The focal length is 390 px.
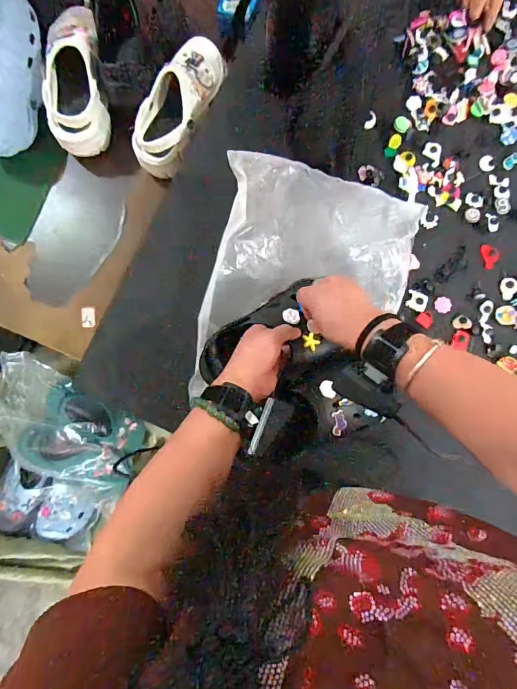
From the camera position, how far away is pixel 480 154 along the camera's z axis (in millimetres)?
620

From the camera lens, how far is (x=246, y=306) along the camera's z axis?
23.15 inches

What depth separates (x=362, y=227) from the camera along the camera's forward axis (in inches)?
21.81

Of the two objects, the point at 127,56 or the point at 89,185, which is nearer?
the point at 127,56

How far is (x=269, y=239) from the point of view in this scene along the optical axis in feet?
1.846

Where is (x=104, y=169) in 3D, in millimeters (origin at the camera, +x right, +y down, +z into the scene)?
(-299, -340, 747)

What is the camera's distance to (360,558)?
24.4 centimetres

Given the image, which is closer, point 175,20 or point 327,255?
point 327,255

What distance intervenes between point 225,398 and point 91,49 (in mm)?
643

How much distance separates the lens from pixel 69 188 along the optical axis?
0.733m

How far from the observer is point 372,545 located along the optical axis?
255 millimetres

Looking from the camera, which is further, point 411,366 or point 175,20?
point 175,20

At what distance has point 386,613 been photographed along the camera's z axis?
0.205 metres

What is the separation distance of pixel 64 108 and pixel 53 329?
0.395 metres

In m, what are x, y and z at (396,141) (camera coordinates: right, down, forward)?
(0.220, -0.324, 0.616)

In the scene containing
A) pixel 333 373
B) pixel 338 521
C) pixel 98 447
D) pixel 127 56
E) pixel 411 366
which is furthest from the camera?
pixel 98 447

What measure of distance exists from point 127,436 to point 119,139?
653mm

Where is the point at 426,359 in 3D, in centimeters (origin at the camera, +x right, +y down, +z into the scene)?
(15.7, 1.4, 36.0)

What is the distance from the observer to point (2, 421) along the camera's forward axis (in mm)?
888

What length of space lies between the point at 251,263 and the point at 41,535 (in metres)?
0.839

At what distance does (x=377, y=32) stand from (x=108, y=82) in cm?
45.7

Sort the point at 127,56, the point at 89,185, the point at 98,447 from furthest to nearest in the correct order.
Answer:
the point at 98,447 > the point at 89,185 > the point at 127,56

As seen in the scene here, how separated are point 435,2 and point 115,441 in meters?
1.056
